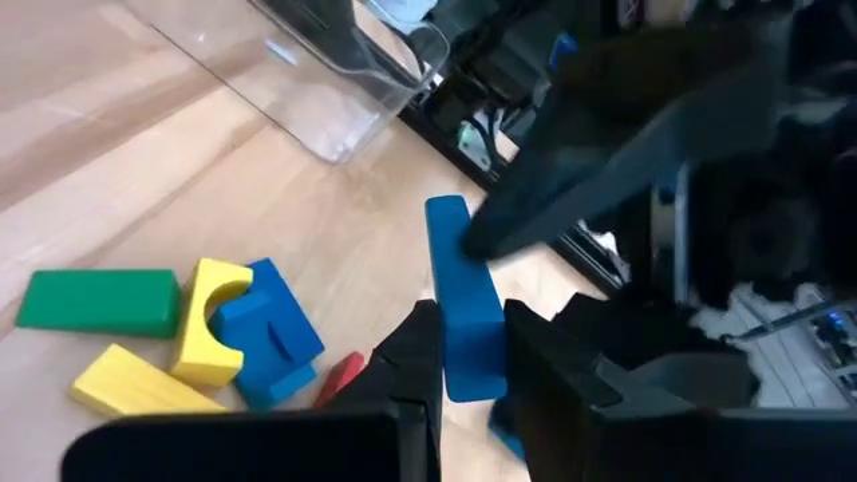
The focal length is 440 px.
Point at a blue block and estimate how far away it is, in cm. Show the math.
Position in the image: (465, 293)
Edges: (438, 301), (495, 294)
Size in pixels = √((495 − 438)² + (301 − 294)²) = 57 px
Physical size ≈ 1.4 cm
Distance = focal length × physical size / size in pixels = 440 × 1.4 / 57 = 10.8 cm
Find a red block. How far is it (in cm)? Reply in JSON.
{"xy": [350, 362], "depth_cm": 27.2}
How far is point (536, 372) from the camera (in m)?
0.076
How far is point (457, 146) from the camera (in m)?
0.529
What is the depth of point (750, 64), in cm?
9.7
